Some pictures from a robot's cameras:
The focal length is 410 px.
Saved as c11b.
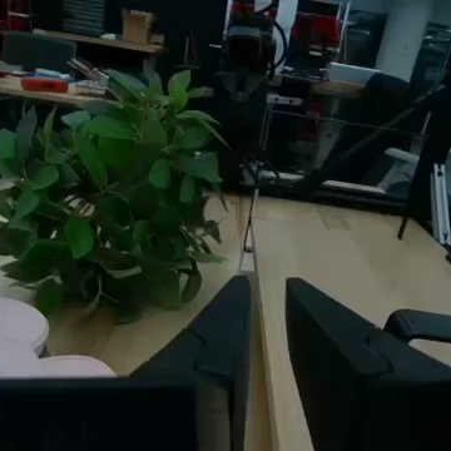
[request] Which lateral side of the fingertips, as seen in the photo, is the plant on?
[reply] left
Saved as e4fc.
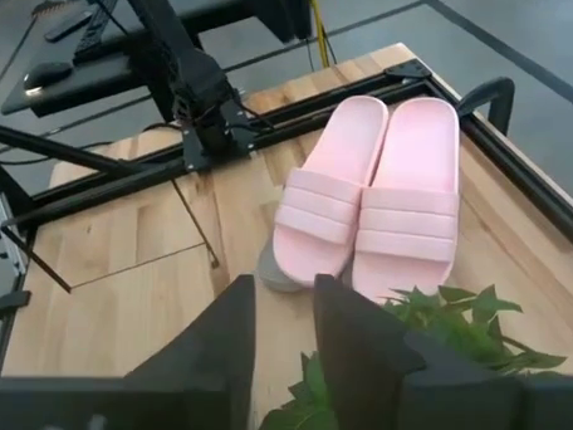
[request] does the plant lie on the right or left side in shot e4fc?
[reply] right
